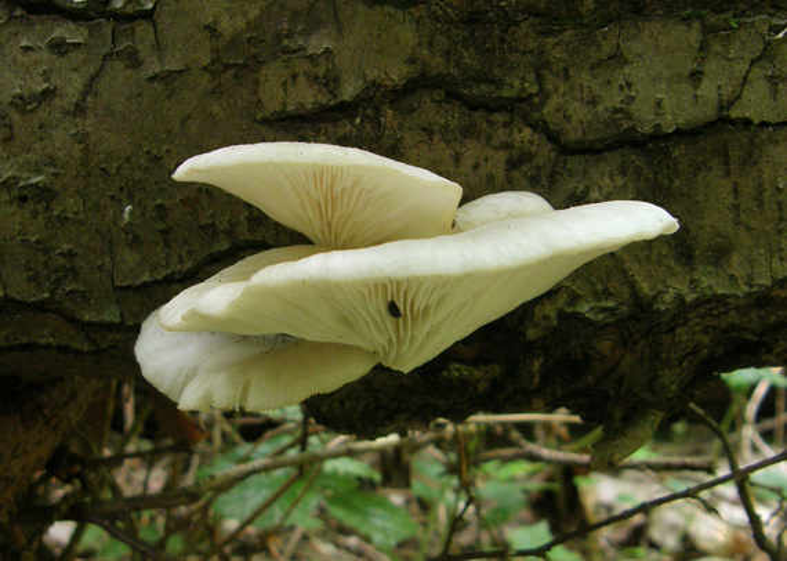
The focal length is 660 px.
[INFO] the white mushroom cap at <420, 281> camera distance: 13.9 cm
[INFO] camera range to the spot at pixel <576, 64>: 18.7 cm
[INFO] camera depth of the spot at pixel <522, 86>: 18.6 cm
